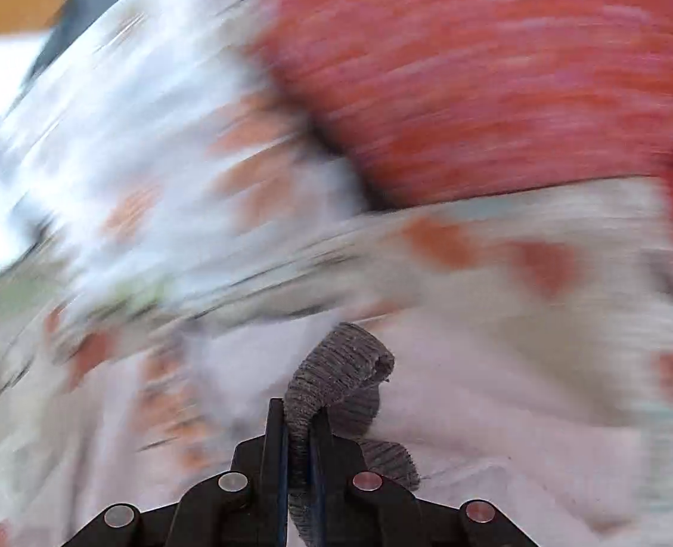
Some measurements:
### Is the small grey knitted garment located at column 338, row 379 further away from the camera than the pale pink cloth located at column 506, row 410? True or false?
false

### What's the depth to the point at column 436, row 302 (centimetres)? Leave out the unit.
32.4

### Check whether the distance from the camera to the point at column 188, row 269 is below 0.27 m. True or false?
false

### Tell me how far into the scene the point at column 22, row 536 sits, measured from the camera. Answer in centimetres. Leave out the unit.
19.3

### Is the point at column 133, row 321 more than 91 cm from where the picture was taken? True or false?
false

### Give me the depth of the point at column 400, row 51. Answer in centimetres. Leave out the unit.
33.0

